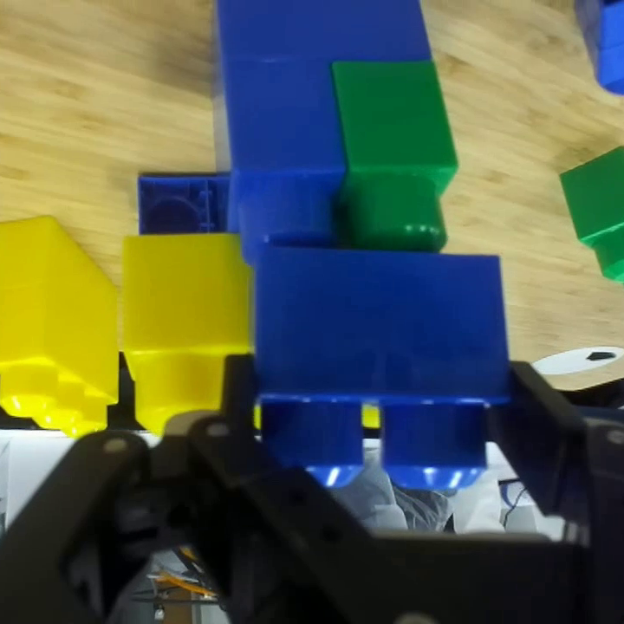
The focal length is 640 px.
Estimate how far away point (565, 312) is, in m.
0.510
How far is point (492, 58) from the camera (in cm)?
24.5
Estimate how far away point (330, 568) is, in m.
0.079
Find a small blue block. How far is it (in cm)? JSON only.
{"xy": [273, 31], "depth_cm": 18.3}
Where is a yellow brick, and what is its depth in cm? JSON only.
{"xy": [49, 352], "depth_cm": 29.9}
